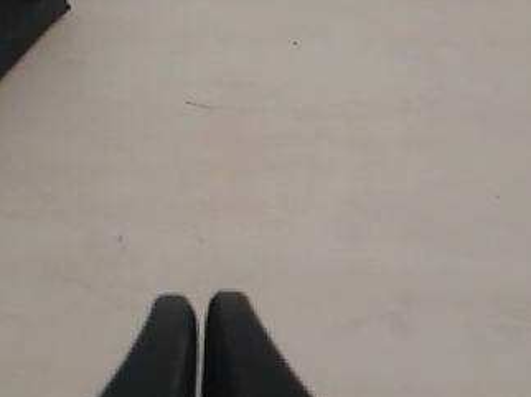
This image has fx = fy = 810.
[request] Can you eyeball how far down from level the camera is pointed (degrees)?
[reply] 40
